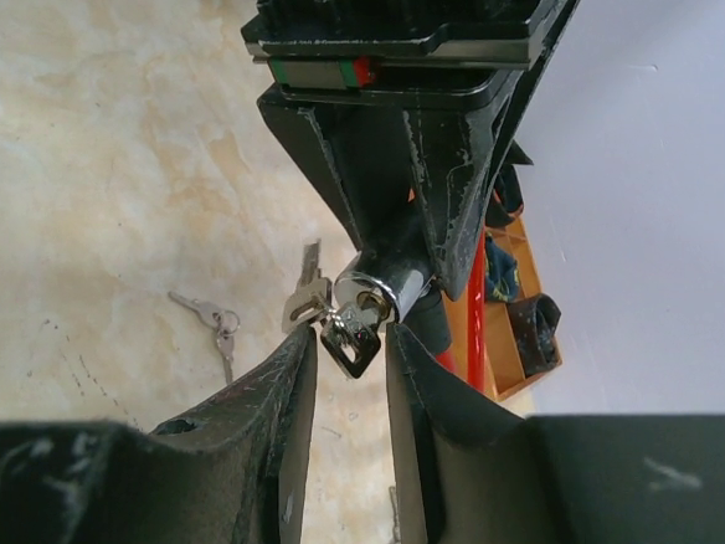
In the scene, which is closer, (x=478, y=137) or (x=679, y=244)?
(x=478, y=137)

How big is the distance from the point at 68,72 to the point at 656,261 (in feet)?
1.990

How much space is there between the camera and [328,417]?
1.028ft

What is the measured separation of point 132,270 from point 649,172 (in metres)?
0.585

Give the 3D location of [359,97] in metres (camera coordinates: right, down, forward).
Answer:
(-0.001, -0.043, 0.118)

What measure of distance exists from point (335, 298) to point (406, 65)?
0.234 feet

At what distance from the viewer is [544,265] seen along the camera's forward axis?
65.4cm

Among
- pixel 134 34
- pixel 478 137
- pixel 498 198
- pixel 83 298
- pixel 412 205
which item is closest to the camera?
pixel 478 137

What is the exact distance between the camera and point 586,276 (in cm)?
62.2

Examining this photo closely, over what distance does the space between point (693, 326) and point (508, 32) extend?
1.933ft

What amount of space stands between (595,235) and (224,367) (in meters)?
0.523

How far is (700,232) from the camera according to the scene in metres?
0.548

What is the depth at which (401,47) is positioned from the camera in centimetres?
10.1

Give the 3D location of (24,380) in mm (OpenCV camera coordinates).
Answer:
(-128, 41, 183)

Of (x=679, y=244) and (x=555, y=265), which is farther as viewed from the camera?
(x=555, y=265)

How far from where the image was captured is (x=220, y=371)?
0.256 meters

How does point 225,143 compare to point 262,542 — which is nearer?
point 262,542

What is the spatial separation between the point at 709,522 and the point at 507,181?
0.581 metres

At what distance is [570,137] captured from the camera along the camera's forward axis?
0.631 meters

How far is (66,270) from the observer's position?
0.207m

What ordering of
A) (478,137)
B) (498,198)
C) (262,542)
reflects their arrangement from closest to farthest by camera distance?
(262,542)
(478,137)
(498,198)

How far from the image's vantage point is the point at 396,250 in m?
0.155

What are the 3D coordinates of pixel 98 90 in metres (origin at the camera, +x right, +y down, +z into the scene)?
(-0.133, -0.092, 0.243)
